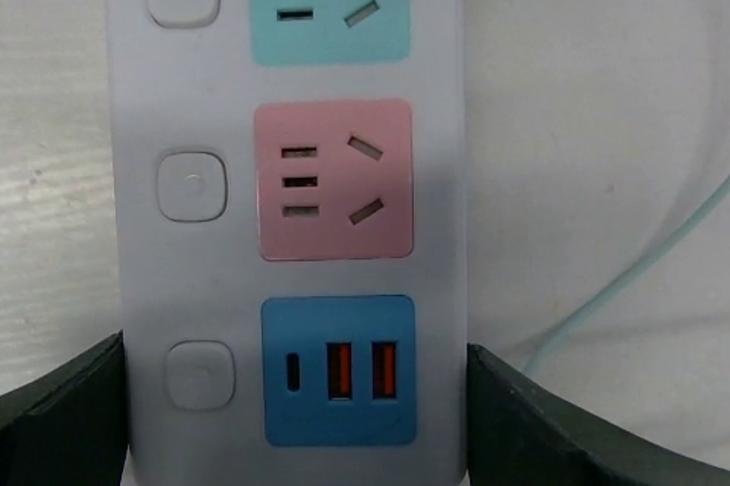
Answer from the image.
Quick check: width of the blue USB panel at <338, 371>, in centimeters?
~3.4 cm.
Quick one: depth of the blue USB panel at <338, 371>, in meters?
~0.133 m.
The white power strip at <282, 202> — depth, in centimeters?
~13.0 cm.
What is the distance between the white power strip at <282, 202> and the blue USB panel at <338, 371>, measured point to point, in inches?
~1.5 in.
